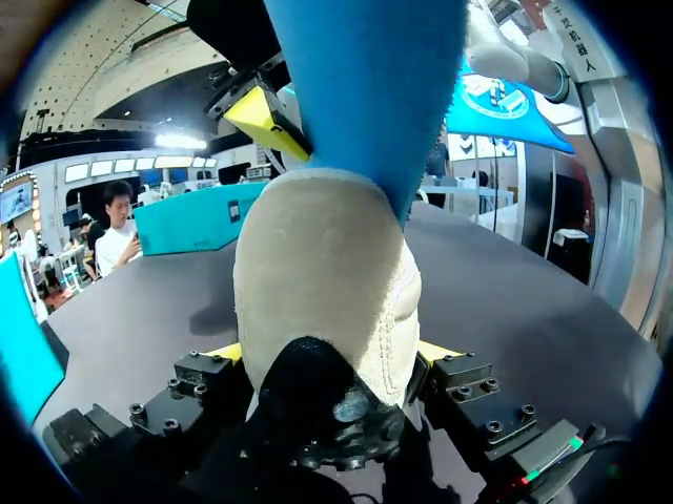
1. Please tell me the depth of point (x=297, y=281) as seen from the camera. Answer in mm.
69
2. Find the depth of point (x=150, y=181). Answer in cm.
397.1
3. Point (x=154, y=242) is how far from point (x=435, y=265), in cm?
64.7
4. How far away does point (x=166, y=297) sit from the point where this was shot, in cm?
24.5
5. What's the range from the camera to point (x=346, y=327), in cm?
6.6
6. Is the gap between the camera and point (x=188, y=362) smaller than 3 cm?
no
